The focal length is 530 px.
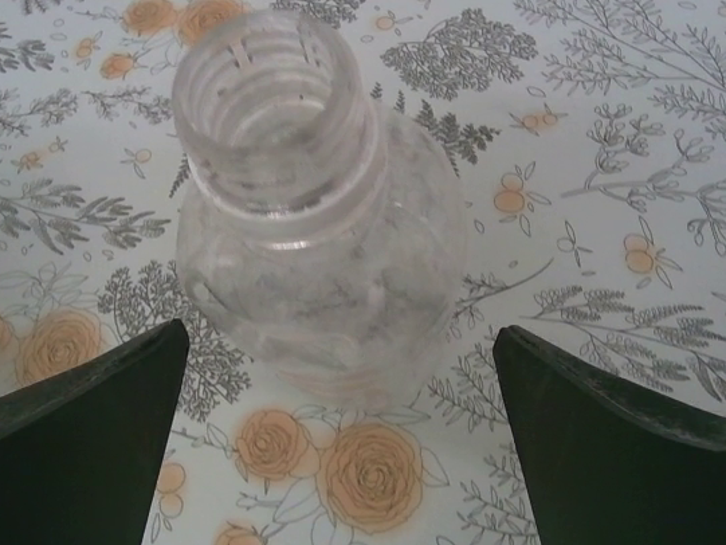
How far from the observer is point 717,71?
0.248m

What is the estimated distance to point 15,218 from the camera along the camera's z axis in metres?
0.258

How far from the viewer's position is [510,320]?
216 millimetres

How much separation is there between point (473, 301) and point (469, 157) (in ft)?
0.228

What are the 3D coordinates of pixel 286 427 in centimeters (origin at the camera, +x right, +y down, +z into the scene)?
(-3.1, 6.2, 20.9)

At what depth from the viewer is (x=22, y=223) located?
25.7 centimetres

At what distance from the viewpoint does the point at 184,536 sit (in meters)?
0.198

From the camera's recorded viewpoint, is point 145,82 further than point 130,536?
Yes

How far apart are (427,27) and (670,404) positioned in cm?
23.8

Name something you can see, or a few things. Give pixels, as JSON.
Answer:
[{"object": "colourless bottle", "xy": [317, 206]}]

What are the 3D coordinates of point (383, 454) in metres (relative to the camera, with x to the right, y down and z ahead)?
(0.008, 0.069, 0.202)

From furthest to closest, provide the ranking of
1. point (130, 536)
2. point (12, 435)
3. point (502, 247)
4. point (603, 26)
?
point (603, 26), point (502, 247), point (130, 536), point (12, 435)

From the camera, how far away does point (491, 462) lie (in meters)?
0.198

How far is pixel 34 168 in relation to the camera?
0.268 meters

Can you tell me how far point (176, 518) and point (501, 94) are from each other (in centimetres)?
23.4

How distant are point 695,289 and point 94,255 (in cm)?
26.3

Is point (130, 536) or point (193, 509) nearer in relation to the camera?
point (130, 536)

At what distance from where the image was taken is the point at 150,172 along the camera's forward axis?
0.852 feet
